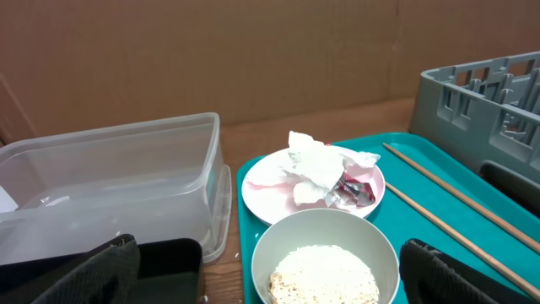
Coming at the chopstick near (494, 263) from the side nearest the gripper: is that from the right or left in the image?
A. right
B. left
B
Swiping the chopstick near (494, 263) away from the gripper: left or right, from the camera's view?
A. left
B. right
B
